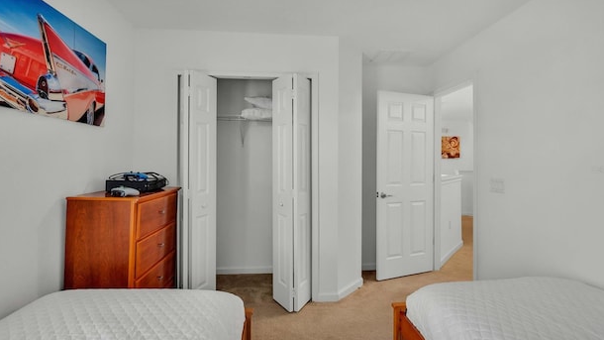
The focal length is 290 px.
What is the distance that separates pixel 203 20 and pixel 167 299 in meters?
2.17

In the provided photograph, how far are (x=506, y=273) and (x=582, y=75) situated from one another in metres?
1.54

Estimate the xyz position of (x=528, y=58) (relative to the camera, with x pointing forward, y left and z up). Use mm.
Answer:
(2160, -1697, 831)

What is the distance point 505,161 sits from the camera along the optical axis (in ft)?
7.80

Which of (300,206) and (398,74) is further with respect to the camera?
(398,74)

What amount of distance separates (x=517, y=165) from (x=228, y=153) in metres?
2.76

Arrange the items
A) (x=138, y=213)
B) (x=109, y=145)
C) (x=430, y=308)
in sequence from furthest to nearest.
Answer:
(x=109, y=145) > (x=138, y=213) > (x=430, y=308)

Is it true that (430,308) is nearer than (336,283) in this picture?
Yes

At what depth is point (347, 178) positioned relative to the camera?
9.45ft

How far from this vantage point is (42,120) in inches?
64.7

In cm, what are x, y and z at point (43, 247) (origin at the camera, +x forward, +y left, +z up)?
(167, 145, -43)

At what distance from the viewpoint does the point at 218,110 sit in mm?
3327

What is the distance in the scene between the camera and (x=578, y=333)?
1187 millimetres

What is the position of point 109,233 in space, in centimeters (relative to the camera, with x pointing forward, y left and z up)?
(176, 114, -38)

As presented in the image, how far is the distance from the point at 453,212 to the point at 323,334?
2.79 meters

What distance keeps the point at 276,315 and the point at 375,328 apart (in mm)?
805

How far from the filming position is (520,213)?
223cm

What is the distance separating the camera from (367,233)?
355cm

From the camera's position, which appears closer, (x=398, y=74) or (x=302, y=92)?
(x=302, y=92)

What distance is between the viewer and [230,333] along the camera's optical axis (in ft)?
4.28

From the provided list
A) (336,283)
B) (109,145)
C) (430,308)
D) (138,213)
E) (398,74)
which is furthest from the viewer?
(398,74)

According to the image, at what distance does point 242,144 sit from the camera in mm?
3356

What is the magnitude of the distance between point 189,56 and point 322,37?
123cm
